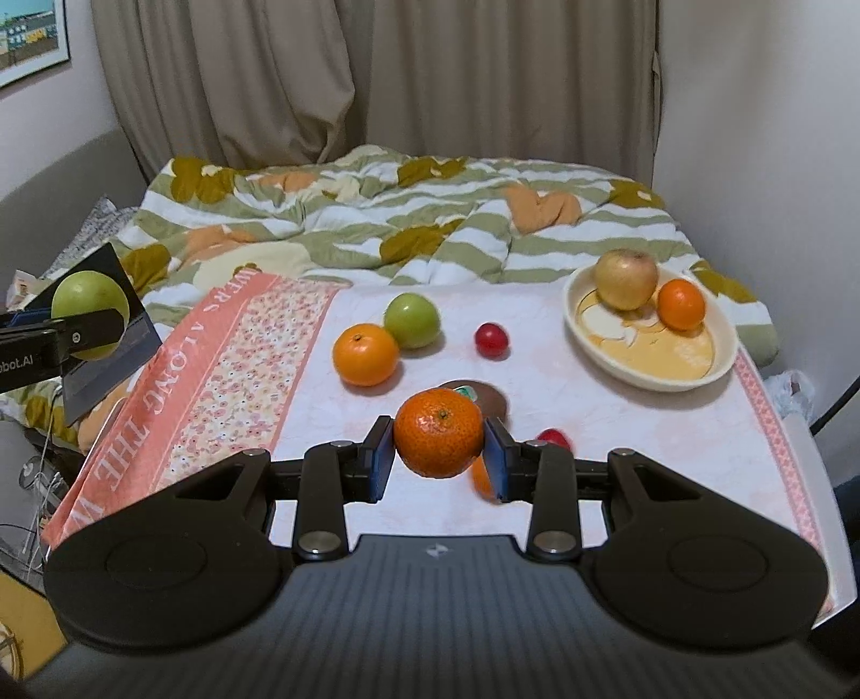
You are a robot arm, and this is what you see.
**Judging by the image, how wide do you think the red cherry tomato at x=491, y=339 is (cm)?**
3.2 cm

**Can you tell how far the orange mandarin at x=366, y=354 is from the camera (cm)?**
34.0 cm

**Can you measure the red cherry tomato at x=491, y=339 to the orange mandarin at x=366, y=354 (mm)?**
116 mm

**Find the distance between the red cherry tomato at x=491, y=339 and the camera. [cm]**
37.4 cm

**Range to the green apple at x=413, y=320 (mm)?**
371 mm

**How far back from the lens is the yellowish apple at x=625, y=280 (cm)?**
38.1 cm

